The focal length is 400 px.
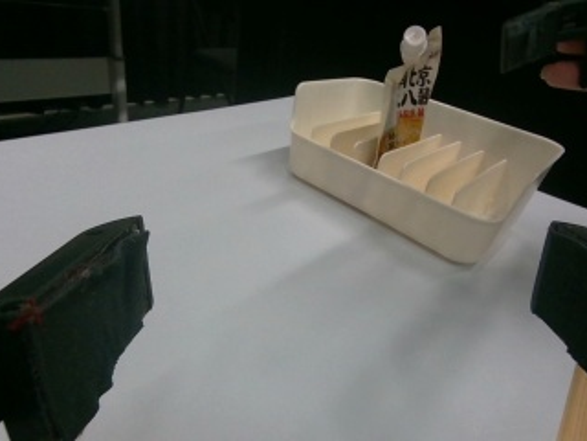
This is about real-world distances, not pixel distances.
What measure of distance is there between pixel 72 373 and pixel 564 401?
0.872 feet

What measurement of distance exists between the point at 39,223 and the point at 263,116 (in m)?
0.357

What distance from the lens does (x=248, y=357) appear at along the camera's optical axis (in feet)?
0.737

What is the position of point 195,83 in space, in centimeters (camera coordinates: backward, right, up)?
(-250.1, -61.2, 85.4)

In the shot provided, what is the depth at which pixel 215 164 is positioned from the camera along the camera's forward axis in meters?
0.428

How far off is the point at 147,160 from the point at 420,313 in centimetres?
30.3

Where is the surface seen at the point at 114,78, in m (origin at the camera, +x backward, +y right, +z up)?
(-1.702, -0.757, 0.603)

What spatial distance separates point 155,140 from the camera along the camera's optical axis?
45.7cm

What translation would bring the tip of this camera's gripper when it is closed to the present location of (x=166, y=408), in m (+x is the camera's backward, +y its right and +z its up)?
(-0.079, -0.074, -0.083)

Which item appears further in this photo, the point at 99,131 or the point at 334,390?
the point at 99,131

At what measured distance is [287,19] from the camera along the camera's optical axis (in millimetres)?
1265

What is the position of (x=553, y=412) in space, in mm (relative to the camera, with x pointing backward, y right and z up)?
(-220, 147, -109)

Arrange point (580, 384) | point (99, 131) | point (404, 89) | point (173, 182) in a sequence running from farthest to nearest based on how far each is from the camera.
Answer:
point (99, 131), point (173, 182), point (404, 89), point (580, 384)

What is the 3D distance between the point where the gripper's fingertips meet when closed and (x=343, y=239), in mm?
229

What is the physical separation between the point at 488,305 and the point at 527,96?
1.923ft

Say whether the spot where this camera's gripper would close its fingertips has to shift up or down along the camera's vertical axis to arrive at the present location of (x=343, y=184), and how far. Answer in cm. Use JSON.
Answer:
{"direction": "up", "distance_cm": 4.1}

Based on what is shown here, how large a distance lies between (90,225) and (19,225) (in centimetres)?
4.7

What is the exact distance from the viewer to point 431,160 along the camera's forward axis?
0.380m

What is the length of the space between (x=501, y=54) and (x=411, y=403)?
0.193m

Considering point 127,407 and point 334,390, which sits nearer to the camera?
point 127,407

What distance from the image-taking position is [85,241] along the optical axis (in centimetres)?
7.7

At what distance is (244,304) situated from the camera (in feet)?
0.851

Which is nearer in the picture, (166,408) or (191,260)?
(166,408)

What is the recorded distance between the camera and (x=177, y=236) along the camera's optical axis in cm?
31.1

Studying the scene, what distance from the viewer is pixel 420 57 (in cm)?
34.2

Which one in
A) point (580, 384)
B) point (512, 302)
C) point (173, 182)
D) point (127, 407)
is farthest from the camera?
point (173, 182)

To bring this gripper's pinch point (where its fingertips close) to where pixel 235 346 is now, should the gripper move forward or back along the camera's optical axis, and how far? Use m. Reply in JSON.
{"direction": "forward", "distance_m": 0.117}
